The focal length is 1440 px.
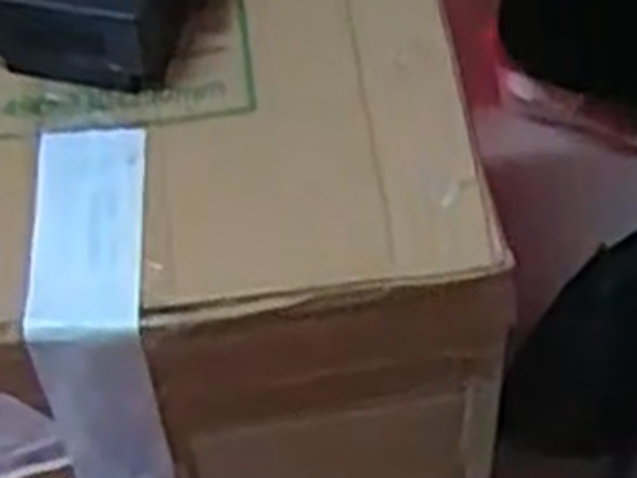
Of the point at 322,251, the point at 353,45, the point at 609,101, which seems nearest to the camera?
the point at 322,251

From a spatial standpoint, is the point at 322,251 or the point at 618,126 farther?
the point at 618,126

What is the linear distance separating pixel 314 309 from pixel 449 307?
55mm

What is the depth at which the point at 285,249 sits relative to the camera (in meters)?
0.56

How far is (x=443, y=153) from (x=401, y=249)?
0.05 meters

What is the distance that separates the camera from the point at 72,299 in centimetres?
54.7

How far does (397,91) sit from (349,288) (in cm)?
9.5

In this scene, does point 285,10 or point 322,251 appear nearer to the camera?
point 322,251

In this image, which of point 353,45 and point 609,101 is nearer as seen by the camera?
point 353,45

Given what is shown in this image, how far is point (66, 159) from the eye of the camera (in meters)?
0.58

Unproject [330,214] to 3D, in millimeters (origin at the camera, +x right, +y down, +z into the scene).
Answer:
(5, -10, 572)

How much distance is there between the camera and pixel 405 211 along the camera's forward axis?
0.58 m

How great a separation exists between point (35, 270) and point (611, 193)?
73.1 cm

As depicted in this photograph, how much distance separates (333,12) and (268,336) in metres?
0.15

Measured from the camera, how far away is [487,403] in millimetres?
678

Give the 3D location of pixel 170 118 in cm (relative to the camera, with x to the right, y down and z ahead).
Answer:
(-6.2, -5.0, 59.9)

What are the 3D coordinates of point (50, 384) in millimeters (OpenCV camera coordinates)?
(-106, 58, 571)

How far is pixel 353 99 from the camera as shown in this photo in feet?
1.98

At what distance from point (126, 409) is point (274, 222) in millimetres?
104

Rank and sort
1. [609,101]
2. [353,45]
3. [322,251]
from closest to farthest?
1. [322,251]
2. [353,45]
3. [609,101]

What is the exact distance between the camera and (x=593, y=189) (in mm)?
1193

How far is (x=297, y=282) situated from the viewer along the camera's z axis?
21.85 inches

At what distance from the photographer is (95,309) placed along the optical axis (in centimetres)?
54.5
